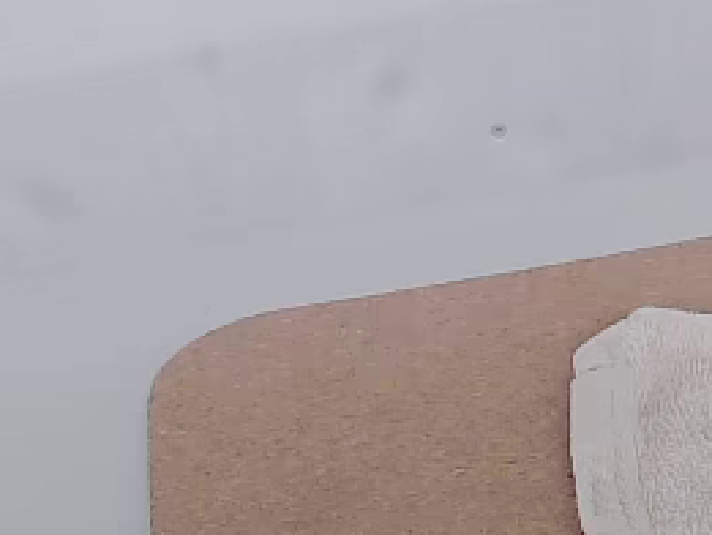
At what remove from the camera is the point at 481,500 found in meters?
0.388

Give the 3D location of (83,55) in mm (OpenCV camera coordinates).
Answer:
(-141, -108, 763)

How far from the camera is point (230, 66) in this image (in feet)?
2.546

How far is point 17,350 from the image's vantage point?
466 millimetres

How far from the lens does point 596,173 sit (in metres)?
0.832

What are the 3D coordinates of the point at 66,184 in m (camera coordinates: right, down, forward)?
(-0.157, -0.044, 0.804)

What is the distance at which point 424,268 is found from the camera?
475 mm

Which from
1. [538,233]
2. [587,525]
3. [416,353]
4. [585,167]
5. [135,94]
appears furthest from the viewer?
[585,167]

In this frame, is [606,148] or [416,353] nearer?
[416,353]

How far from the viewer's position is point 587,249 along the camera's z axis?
47.3cm

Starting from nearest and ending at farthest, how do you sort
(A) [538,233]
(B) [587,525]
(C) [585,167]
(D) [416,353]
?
(B) [587,525]
(D) [416,353]
(A) [538,233]
(C) [585,167]

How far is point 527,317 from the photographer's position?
44.8cm

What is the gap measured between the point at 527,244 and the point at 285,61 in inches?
12.90

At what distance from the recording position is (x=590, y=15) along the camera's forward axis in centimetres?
78.0

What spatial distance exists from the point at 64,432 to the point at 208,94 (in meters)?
0.377

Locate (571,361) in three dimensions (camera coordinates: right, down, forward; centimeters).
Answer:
(6.2, 2.7, 42.9)

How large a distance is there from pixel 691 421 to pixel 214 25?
43.3 cm

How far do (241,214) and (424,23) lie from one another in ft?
0.481

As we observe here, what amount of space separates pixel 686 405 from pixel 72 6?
45.0 centimetres

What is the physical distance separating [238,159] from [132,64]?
80 mm

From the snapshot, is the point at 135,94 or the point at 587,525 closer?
the point at 587,525

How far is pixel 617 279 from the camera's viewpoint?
17.99 inches
